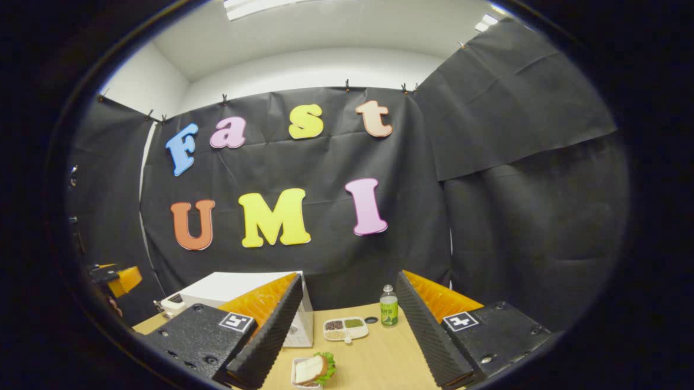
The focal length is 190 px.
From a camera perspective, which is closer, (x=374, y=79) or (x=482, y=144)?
(x=482, y=144)

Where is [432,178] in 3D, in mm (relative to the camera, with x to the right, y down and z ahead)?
(463, -103, 939)

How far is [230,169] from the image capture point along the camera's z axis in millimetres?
868

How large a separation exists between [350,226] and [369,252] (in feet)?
0.58

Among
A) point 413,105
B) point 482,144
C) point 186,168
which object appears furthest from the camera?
point 413,105

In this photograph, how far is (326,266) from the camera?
84.4 cm

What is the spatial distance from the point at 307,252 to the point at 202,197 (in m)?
0.66

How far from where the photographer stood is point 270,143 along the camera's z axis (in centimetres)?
93.0

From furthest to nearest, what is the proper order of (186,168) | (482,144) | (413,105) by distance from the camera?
(413,105)
(186,168)
(482,144)

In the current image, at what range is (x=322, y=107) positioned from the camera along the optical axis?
1.00 meters

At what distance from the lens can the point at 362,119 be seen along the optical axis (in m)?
1.01

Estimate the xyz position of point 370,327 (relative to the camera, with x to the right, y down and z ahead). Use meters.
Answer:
(0.091, 0.552, 0.529)

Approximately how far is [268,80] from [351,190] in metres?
1.10

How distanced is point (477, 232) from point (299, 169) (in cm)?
91.7

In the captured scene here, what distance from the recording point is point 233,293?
17.16 inches

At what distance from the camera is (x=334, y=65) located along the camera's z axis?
3.834ft

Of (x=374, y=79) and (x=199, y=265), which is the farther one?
(x=374, y=79)

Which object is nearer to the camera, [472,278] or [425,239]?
[472,278]

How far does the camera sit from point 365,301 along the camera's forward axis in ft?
2.74

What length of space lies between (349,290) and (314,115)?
1.09m

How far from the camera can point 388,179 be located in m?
0.94

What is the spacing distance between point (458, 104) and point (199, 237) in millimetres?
1543

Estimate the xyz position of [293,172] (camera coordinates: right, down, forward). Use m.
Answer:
(-0.271, -0.134, 0.925)
